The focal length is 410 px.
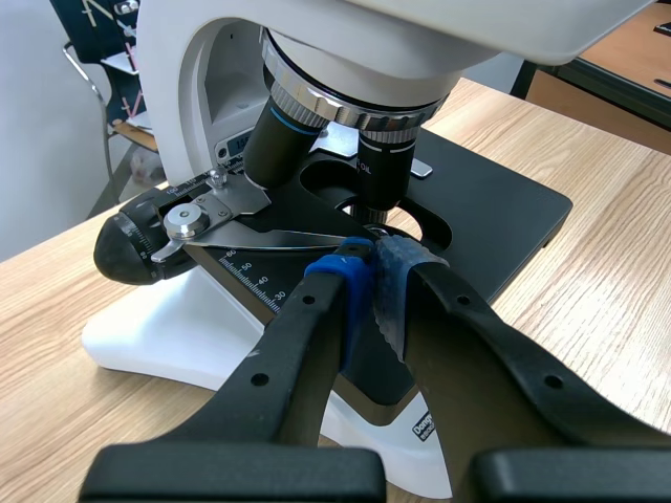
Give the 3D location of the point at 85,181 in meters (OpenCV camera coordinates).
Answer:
(-0.857, -0.262, 1.381)

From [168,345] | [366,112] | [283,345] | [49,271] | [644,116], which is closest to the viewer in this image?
[283,345]

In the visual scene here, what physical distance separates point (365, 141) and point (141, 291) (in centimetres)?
24.0

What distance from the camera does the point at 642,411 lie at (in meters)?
0.311

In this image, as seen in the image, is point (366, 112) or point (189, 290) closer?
point (366, 112)

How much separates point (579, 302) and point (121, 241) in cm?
37.9

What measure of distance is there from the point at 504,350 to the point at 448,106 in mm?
608

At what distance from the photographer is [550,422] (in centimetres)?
6.0

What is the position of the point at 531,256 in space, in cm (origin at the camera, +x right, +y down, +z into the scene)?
(7.8, -0.1, 16.7)

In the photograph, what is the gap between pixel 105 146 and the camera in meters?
1.236

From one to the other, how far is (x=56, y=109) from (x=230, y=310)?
1302 millimetres

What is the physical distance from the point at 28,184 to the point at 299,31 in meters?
1.462

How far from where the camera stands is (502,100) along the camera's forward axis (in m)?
0.633

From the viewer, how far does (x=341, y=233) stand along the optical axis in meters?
0.171

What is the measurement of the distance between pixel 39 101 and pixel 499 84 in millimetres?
1612

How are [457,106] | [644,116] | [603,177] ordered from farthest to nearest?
1. [644,116]
2. [457,106]
3. [603,177]

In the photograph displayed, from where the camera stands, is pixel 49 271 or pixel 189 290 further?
pixel 49 271

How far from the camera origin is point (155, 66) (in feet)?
0.586

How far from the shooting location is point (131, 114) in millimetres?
1160

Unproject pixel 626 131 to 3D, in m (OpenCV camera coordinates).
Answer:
(0.526, -0.234, 0.747)

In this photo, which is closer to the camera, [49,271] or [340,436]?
[340,436]

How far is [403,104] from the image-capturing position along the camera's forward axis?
12.2cm

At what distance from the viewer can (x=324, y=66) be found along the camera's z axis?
0.115 m
